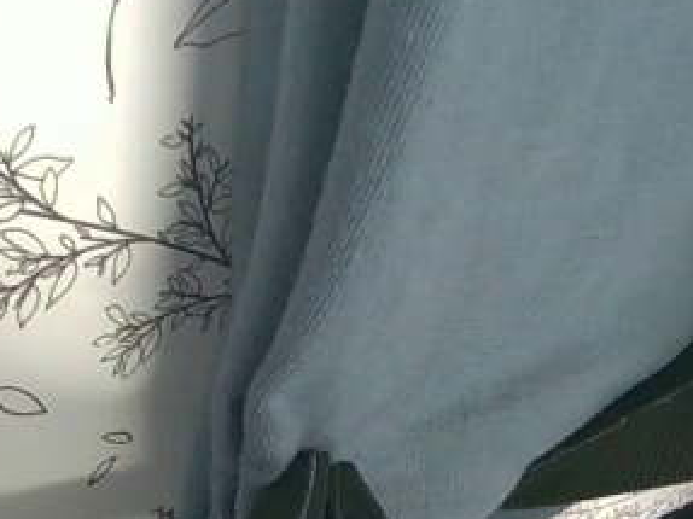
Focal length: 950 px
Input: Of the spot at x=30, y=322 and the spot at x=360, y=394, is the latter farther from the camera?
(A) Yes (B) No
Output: A
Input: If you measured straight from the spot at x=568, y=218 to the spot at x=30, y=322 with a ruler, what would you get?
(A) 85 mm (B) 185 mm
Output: A
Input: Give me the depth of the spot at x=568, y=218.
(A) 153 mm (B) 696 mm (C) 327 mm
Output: A
